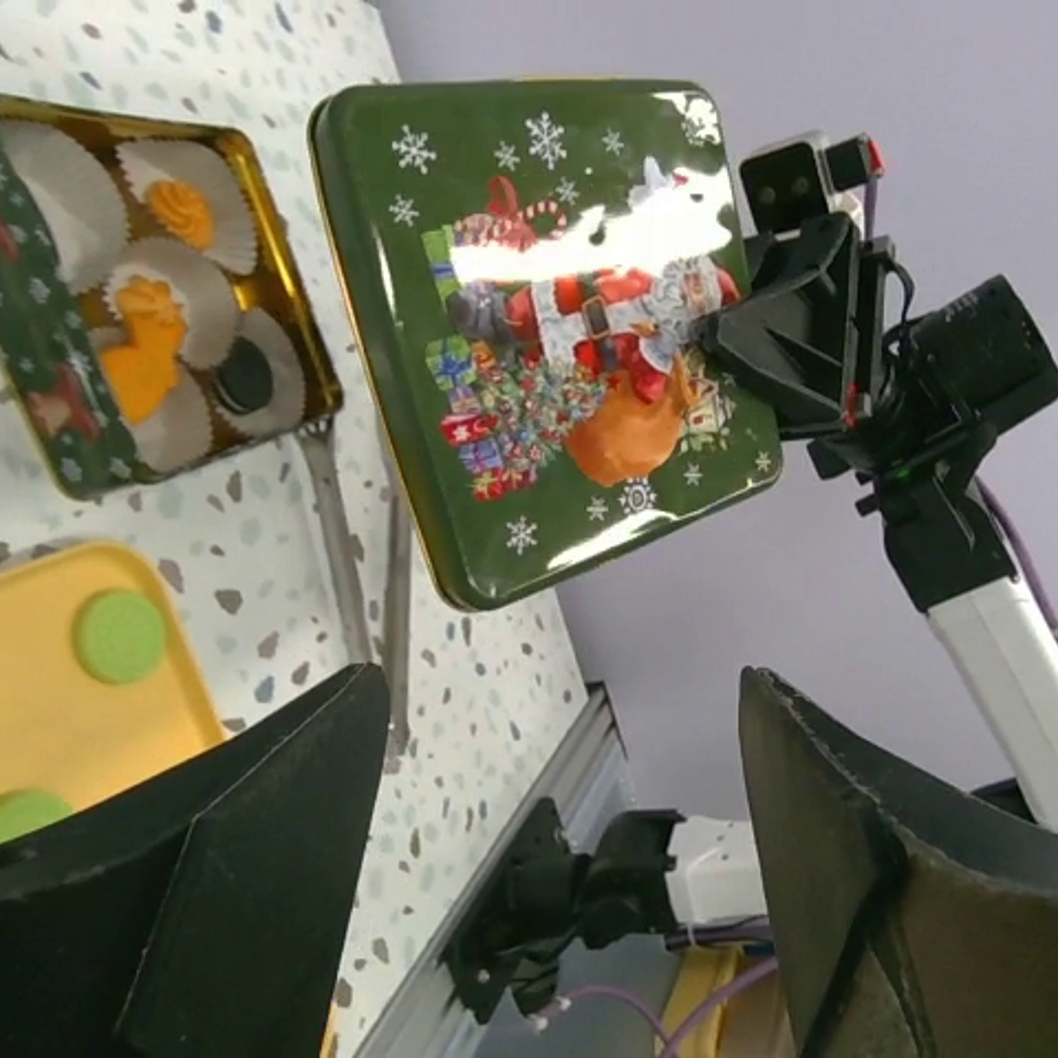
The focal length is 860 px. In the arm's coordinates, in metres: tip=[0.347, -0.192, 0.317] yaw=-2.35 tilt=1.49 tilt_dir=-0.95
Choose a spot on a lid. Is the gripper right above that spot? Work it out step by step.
Lid: pixel (536, 232)
Spot straight below the gripper: left of the picture
Error right in the picture ~ 0.046 m
Error up in the picture ~ 0.183 m
Picture right, in the arm's axes = (cos(yaw), sin(yaw)) = (cos(-2.35), sin(-2.35)) = (-0.703, -0.711)
Picture up, in the arm's axes = (-sin(yaw), cos(yaw)) = (0.711, -0.703)
Move = error right * picture right + error up * picture up = 0.046 * (-0.703, -0.711) + 0.183 * (0.711, -0.703) = (0.098, -0.161) m
Target = tip + move = (0.347, -0.192) + (0.098, -0.161) = (0.445, -0.353) m
Distance to move = sqrt(0.098**2 + (-0.161)**2) = 0.188 m
Lined up (within 0.02 m)? 0.188 >= 0.02, so no
